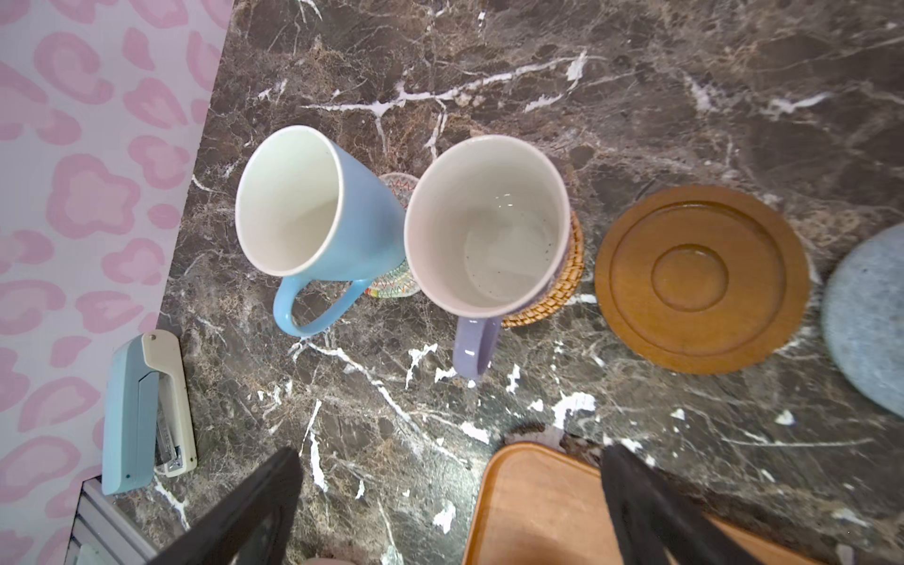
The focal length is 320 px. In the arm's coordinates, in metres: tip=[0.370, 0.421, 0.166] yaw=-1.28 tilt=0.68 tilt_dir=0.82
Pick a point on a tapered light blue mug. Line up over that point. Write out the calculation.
Tapered light blue mug: pixel (313, 210)
Going straight down, the gripper lands at: (523, 377)
Offset right in the picture ≈ -0.143 m
Offset up in the picture ≈ 0.118 m
Picture right, in the arm's axes = (cos(yaw), sin(yaw)) = (cos(-1.28), sin(-1.28)) = (0.287, -0.958)
Picture up, in the arm's axes = (-sin(yaw), cos(yaw)) = (0.958, 0.287)
Move = offset right × picture right + offset up × picture up = -0.143 × (0.287, -0.958) + 0.118 × (0.958, 0.287) = (0.072, 0.171) m
New position = tip + move = (0.370, 0.421) + (0.072, 0.171) = (0.442, 0.592) m
Distance to move = √(0.072² + 0.171²) = 0.186 m
Lined up already (within 0.02 m)? 0.186 ≥ 0.02, so no
